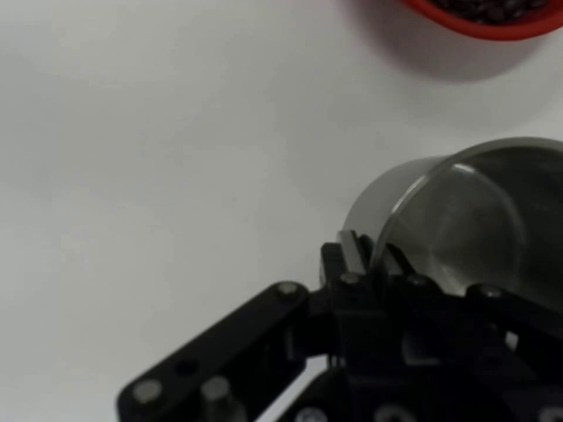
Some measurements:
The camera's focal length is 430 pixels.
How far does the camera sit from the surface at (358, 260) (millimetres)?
145 millimetres
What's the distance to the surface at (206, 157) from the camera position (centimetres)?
23.6 centimetres
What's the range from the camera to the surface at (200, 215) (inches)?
9.4 inches
